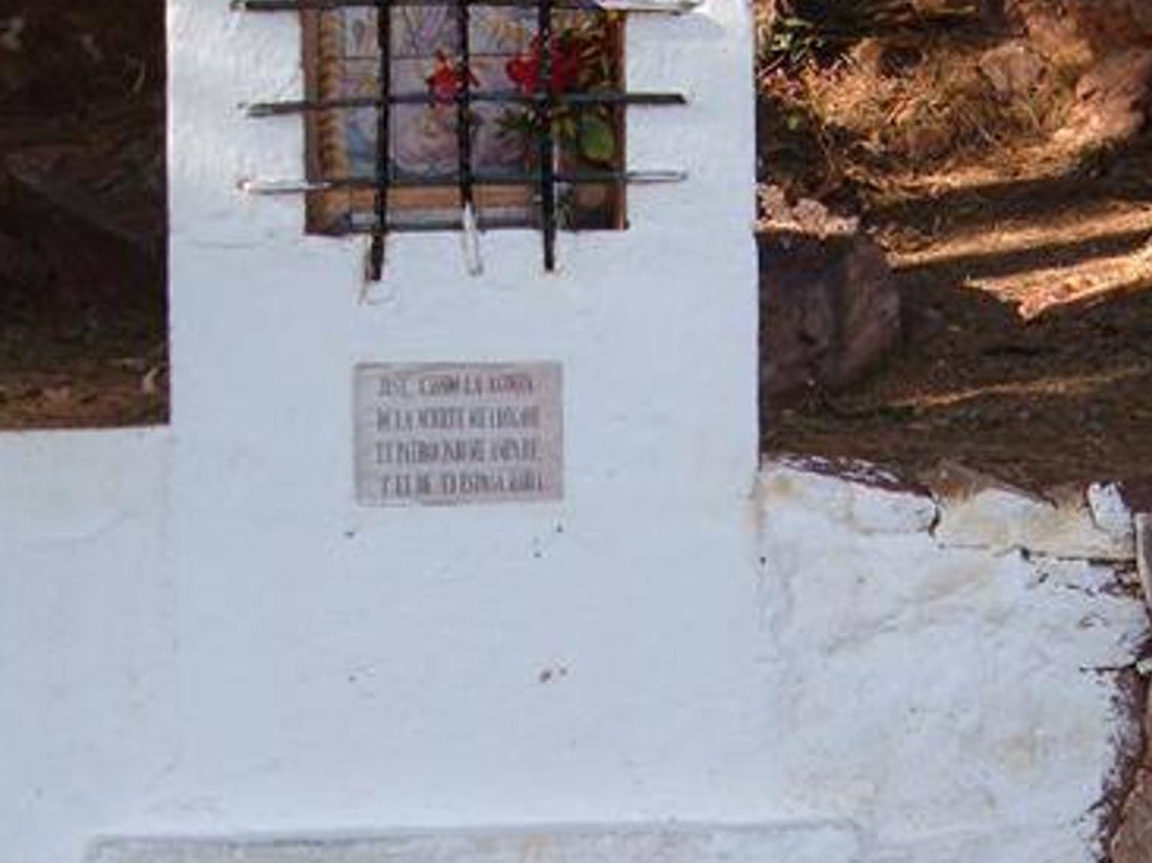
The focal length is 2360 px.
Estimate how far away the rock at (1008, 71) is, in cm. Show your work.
Opposite edges: (986, 50), (1026, 102)
Real size ≈ 28.3 cm
Apparent size = √((1026 − 986)² + (102 − 50)²) = 66 px
Depth = focal length × real size / apparent size = 2360 × 28.3 / 66 = 1011.9 cm
